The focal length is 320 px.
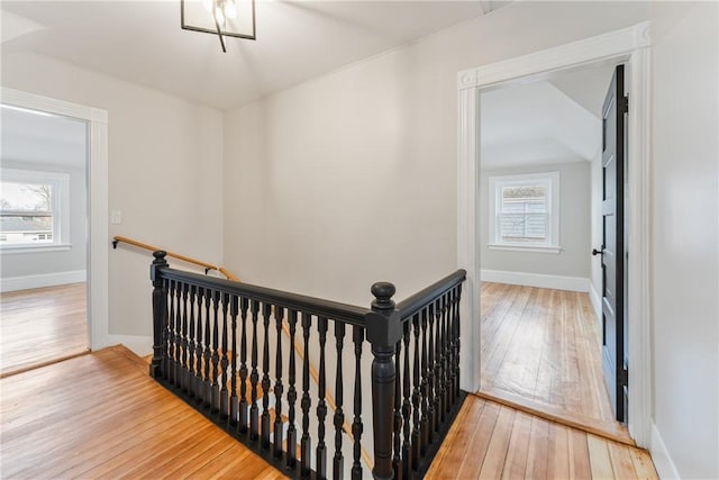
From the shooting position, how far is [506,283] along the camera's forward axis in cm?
600

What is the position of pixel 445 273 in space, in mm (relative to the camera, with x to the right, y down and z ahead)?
(568, 223, 2082)

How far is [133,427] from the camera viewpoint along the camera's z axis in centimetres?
172

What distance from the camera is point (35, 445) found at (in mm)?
1595

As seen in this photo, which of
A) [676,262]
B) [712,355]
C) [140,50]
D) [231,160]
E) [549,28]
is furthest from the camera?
[231,160]

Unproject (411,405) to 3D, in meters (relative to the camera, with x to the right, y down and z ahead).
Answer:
(0.24, 0.77, 1.46)

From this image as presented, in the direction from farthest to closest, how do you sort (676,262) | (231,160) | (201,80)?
(231,160) → (201,80) → (676,262)

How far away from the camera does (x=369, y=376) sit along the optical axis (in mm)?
2498

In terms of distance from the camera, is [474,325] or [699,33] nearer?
[699,33]

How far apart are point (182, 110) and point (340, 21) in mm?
2073

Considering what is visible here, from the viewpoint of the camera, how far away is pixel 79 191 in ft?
19.1

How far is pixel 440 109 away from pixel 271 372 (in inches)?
114

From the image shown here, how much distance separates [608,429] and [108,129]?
161 inches

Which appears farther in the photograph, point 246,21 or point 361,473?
point 246,21

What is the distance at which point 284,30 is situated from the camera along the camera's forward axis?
2105 millimetres

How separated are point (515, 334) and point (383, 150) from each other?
2.33 m

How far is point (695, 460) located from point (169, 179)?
390 cm

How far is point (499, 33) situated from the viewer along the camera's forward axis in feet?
6.15

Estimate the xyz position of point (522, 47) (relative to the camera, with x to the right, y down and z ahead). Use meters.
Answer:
(0.94, -1.10, 1.80)

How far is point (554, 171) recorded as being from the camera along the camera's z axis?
547 cm

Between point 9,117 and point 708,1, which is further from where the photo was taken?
point 9,117

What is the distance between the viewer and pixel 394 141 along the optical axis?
2.29m

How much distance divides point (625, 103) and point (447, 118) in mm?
907
